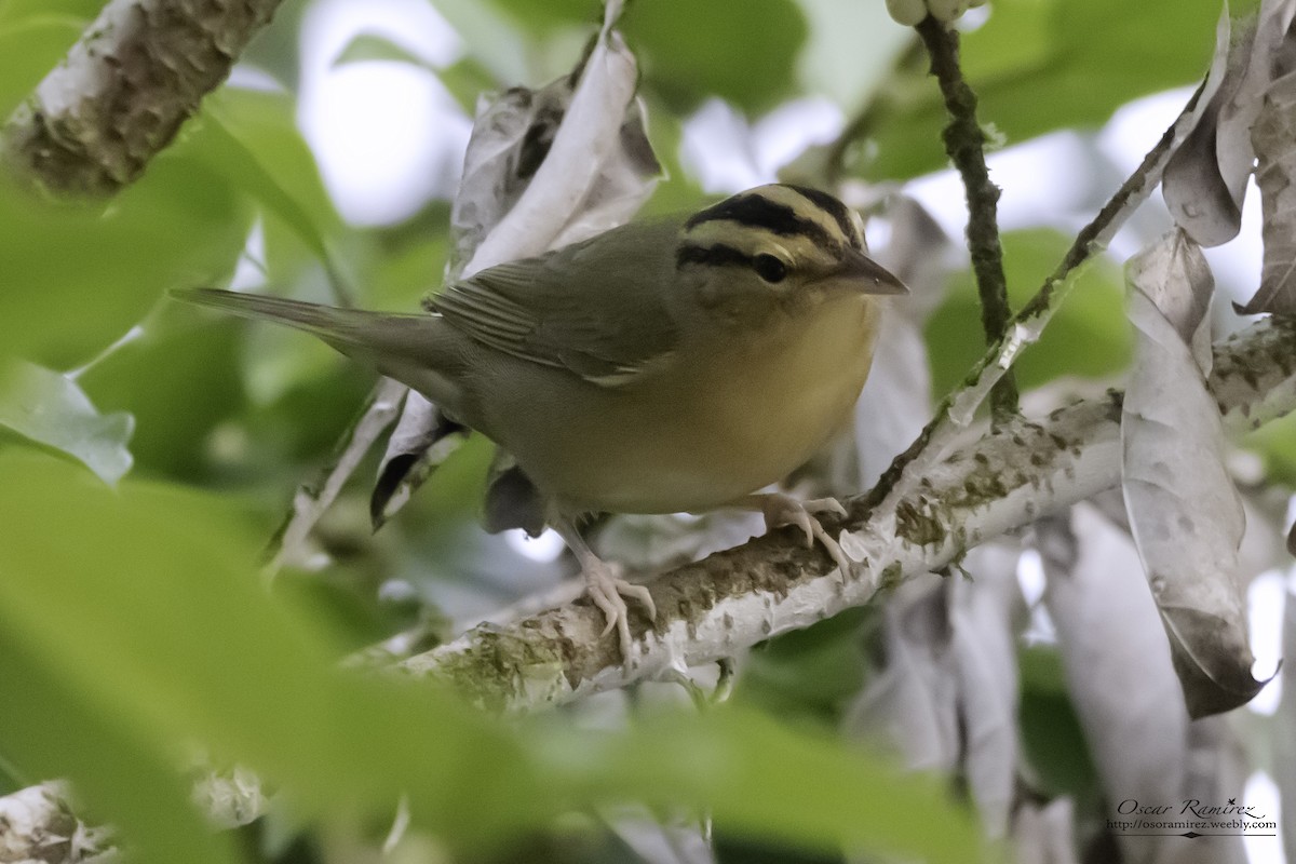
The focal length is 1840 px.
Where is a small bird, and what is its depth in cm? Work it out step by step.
Position in the image: (643, 361)
Edge pixels: (181, 298), (871, 345)
Size in the image = √((871 - 181)² + (345 - 298)²) = 692 px
Real size ≈ 12.1 cm
Depth = focal length × real size / size in the image = 1840 × 12.1 / 692 = 32.2 cm
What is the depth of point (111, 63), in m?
0.26
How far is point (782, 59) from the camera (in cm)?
33.6
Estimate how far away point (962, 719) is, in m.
0.29
